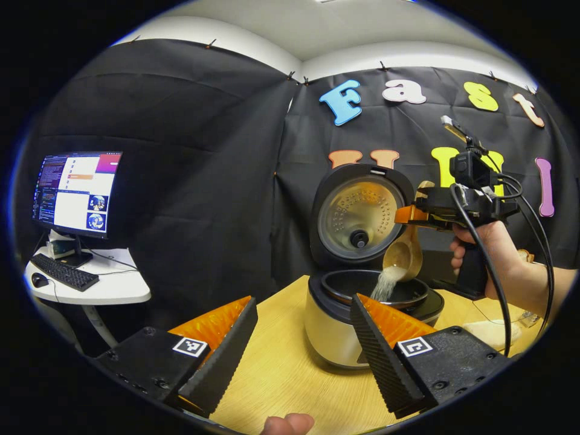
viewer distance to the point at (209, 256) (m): 0.788
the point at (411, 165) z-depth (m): 0.649
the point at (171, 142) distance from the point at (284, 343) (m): 0.881
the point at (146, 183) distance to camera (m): 0.612
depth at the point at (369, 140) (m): 0.778
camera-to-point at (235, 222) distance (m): 0.856
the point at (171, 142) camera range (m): 0.649
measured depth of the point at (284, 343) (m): 0.304
